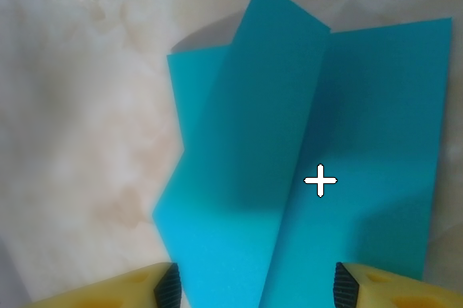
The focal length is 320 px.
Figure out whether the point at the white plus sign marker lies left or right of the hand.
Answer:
Right
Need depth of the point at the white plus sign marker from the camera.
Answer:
Roughly 3.8 in
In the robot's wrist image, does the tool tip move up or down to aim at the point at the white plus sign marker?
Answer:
Up
